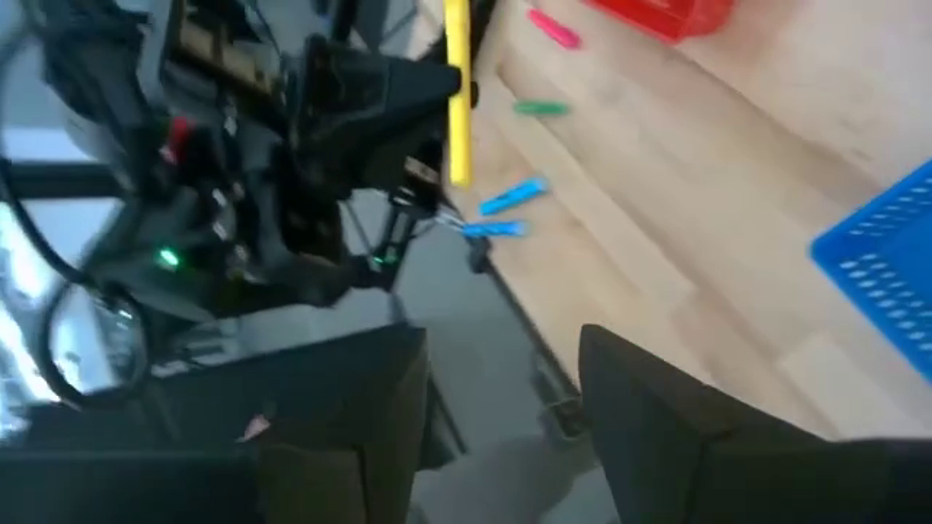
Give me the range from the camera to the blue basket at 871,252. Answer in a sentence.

The depth is 29.5 centimeters.

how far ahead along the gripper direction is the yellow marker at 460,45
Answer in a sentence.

The yellow marker at 460,45 is 12.7 centimeters ahead.

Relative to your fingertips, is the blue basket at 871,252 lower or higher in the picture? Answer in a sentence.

In the picture, the blue basket at 871,252 appears higher than the fingertips.

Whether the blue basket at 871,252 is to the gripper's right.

yes

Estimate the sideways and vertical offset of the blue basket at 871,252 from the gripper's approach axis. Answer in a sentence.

Move 24.9 centimeters right and 4.0 centimeters down.

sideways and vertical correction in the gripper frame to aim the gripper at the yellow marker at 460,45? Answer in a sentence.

Move 1.1 centimeters left and 7.3 centimeters up.

